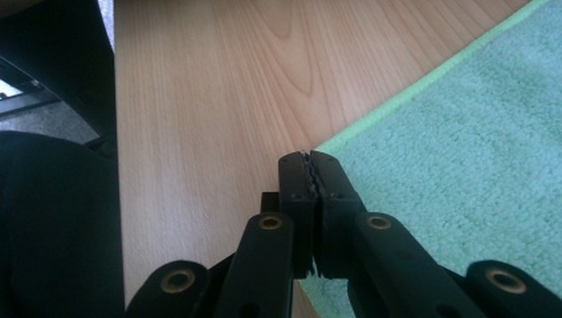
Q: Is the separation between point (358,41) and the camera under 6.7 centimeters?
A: no
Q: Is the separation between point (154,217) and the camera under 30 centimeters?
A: yes
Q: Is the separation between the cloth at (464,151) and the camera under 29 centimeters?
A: yes
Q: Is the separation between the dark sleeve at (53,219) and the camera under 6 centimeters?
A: no
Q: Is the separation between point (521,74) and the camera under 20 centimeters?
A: yes
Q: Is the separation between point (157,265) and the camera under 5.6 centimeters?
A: no
